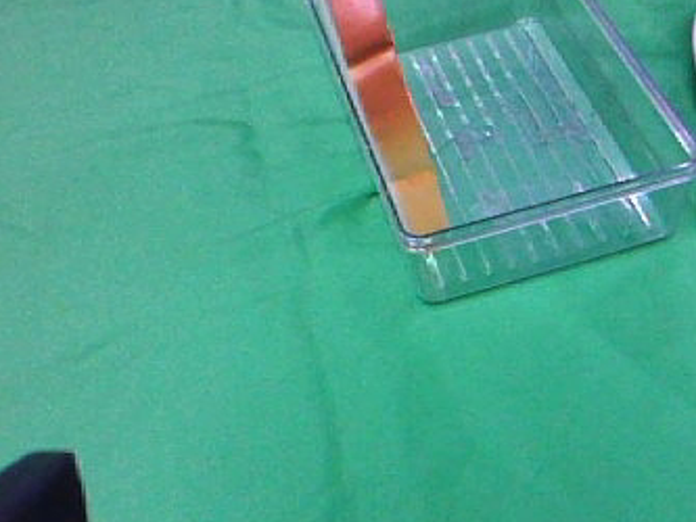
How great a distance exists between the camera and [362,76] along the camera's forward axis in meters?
0.40

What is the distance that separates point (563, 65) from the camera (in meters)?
0.54

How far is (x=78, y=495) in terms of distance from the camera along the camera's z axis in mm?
121

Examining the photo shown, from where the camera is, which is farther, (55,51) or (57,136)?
(55,51)

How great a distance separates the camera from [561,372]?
1.369 ft

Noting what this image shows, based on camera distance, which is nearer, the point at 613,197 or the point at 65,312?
the point at 613,197

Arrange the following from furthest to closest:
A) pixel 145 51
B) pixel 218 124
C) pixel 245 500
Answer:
1. pixel 145 51
2. pixel 218 124
3. pixel 245 500

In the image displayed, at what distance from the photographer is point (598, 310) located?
0.43m

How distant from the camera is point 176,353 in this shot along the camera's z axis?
0.45 meters

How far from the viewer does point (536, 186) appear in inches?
19.06

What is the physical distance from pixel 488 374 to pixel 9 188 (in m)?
0.26

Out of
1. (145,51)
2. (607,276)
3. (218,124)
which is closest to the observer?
(607,276)

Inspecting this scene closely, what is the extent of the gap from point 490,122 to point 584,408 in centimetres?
17.2

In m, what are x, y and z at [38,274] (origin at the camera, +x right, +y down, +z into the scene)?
(-0.142, 0.006, 0.490)

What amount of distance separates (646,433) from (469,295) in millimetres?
98

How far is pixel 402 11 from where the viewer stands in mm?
551

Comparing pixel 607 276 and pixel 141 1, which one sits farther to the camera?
pixel 141 1

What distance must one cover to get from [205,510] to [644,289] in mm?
204

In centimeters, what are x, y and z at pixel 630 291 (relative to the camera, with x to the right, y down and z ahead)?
(12.2, 1.3, 44.0)

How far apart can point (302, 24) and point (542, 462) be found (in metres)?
0.31

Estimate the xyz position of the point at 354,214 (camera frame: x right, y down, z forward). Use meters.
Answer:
(0.003, -0.022, 0.489)

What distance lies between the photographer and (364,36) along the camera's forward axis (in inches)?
15.29

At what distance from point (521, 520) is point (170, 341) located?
0.562 ft
